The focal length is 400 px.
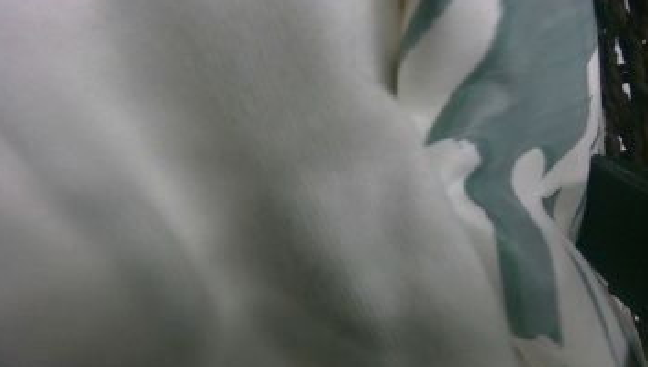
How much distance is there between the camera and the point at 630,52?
102mm

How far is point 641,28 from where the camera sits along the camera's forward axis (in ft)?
0.320

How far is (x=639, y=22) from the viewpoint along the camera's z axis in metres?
0.097

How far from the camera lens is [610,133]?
0.112 m
